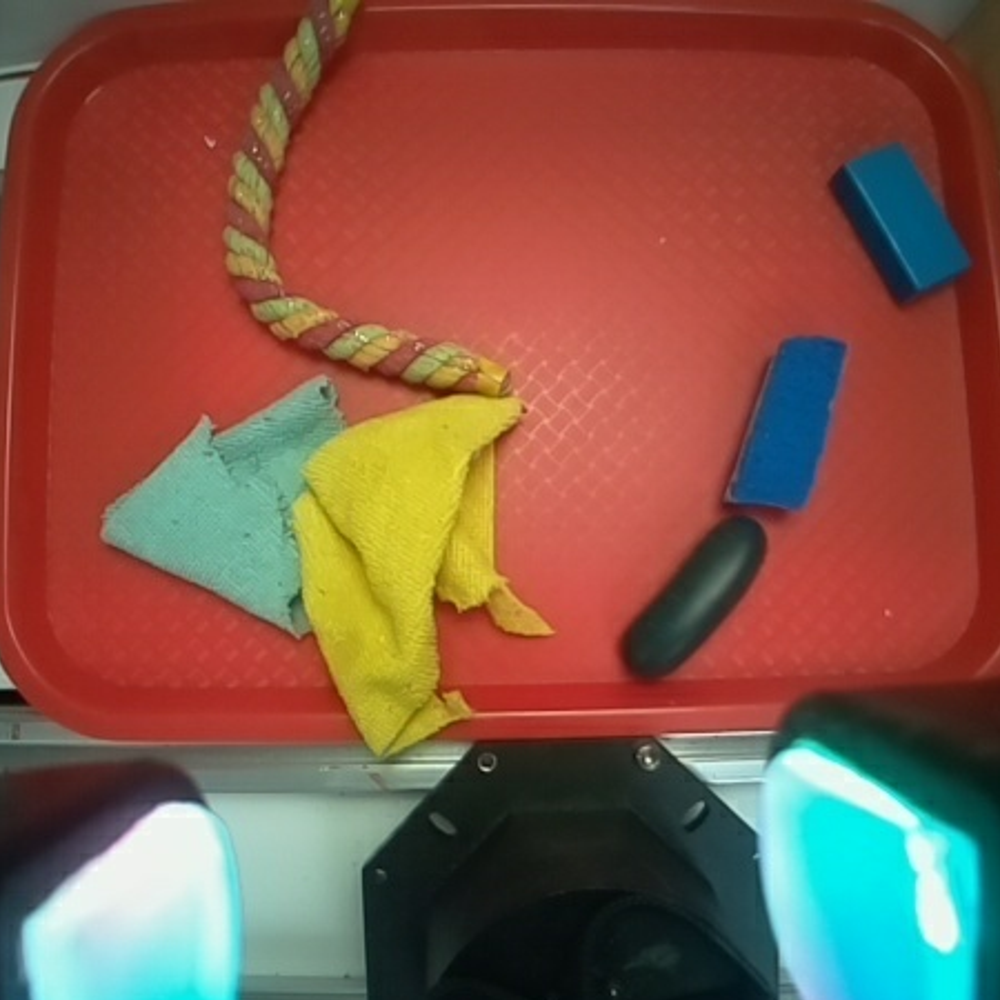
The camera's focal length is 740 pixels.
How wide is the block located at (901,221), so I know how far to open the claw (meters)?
0.035 m
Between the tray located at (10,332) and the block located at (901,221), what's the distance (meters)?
0.359 m
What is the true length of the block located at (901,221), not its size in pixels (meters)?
0.062 m
